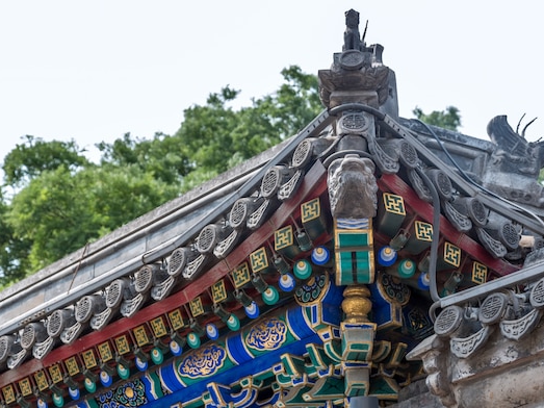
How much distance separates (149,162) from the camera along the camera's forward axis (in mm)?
27512

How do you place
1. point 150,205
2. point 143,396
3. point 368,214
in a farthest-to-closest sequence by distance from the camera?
point 150,205
point 143,396
point 368,214

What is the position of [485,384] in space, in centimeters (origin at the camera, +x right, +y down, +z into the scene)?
(136, 115, 858)

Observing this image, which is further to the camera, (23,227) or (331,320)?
(23,227)

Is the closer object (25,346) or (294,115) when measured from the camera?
(25,346)

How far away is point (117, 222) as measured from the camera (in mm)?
24390

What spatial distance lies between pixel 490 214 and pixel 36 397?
423 centimetres

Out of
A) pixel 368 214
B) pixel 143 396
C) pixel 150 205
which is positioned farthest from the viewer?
pixel 150 205

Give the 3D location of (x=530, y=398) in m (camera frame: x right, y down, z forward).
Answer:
(1.62, 1.21, 8.37)

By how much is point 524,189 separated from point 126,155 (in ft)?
58.0

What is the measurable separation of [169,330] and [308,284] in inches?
54.8

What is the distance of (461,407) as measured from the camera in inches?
343

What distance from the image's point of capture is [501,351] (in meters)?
8.49

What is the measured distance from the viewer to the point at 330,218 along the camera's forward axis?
9.46 m

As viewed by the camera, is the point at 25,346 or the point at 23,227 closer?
the point at 25,346

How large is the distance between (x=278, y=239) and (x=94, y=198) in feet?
50.8

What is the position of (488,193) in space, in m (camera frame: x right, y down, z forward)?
(1.72, -0.09, 10.64)

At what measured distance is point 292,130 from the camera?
88.9 ft

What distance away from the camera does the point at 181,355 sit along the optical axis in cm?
1085

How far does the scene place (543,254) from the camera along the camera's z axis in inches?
387

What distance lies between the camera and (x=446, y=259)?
9534 millimetres

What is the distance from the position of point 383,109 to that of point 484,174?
4.16ft

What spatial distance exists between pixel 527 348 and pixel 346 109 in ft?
7.25
